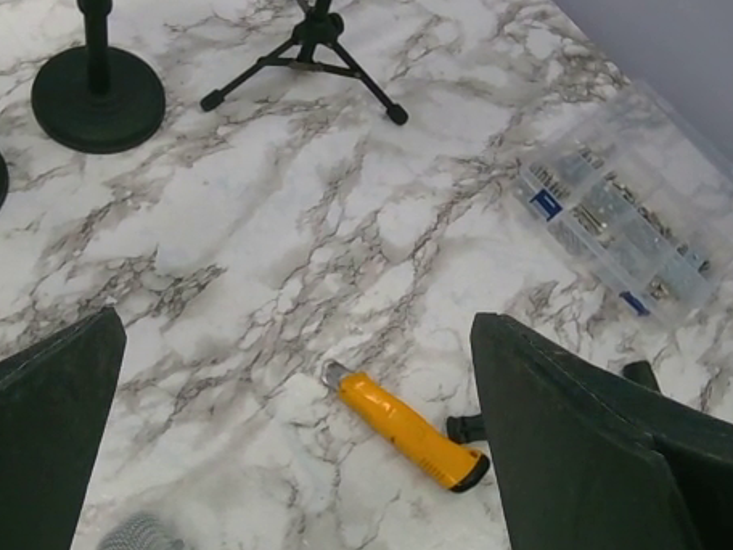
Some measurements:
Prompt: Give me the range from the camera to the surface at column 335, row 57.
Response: 63.8 centimeters

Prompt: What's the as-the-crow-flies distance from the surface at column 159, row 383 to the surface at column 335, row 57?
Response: 37.4 centimeters

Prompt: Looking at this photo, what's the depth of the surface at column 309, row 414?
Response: 47.7 centimeters

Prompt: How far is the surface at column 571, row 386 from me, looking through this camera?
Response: 10.0 centimeters

